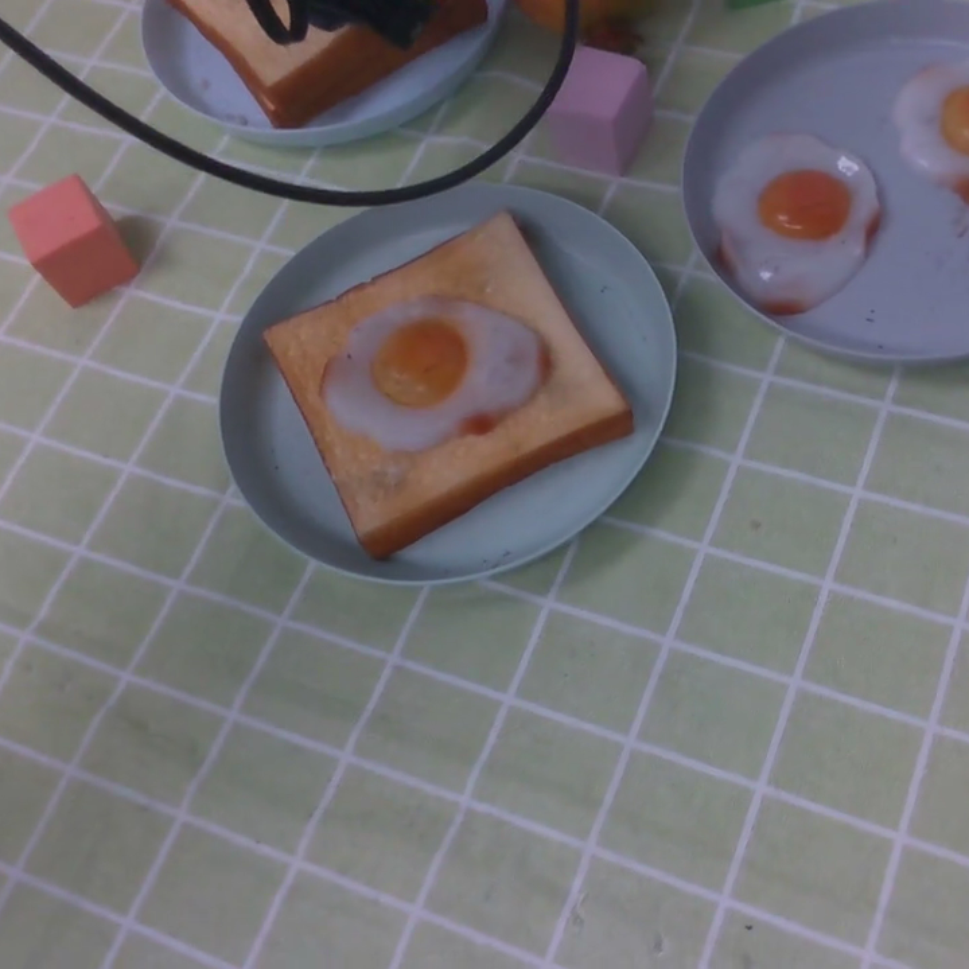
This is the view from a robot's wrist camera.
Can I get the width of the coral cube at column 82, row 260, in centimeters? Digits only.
3.8
